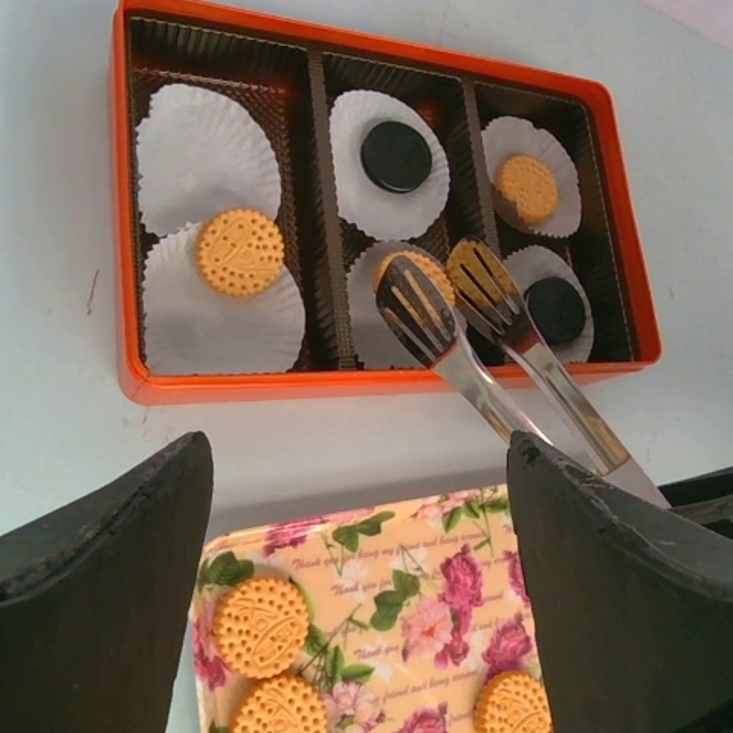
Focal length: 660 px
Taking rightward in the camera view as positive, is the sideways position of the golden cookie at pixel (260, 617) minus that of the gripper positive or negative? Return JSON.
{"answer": "negative"}
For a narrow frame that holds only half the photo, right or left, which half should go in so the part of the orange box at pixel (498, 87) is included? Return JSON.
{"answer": "right"}
